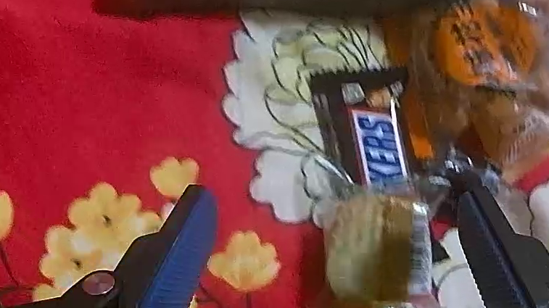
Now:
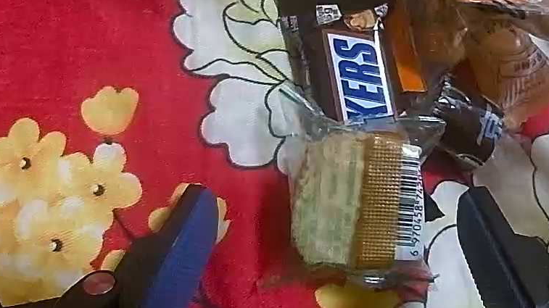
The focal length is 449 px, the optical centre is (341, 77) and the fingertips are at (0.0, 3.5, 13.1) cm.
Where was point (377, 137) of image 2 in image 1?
[394, 197]
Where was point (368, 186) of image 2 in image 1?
[386, 236]
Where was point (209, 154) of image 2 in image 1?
[257, 211]
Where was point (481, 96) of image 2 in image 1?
[483, 157]
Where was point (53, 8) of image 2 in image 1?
[120, 92]
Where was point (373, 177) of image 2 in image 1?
[391, 228]
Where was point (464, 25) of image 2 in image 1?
[465, 99]
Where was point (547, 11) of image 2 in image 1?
[535, 88]
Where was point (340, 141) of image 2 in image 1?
[364, 200]
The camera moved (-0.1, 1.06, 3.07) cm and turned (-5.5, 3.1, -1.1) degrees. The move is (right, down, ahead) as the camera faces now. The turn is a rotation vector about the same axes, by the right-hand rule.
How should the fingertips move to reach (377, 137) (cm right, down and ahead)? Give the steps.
Match in image 1: (394, 197)
Lens distortion: too large to triangulate
Estimated depth ≈ 11.5 cm
Right of the camera = (x - centre x) * depth / focal length = (377 - 341) * 11.5 / 449 = 0.9 cm
Down from the camera = (y - centre y) * depth / focal length = (137 - 77) * 11.5 / 449 = 1.5 cm
Offset = (right, down, depth) - fingertips = (0.9, 1.5, 11.5) - (0.0, 3.5, 13.1) = (0.9, -2.0, -1.6) cm
Between the fingers? no
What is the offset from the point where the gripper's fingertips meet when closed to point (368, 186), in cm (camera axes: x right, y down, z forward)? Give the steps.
Match in image 1: (386, 236)
Lens distortion: too large to triangulate
Estimated depth ≈ 11.1 cm
Right of the camera = (x - centre x) * depth / focal length = (368 - 341) * 11.1 / 449 = 0.7 cm
Down from the camera = (y - centre y) * depth / focal length = (186 - 77) * 11.1 / 449 = 2.7 cm
Offset = (right, down, depth) - fingertips = (0.7, 2.7, 11.1) - (0.0, 3.5, 13.1) = (0.7, -0.8, -2.0) cm
Between the fingers? maybe
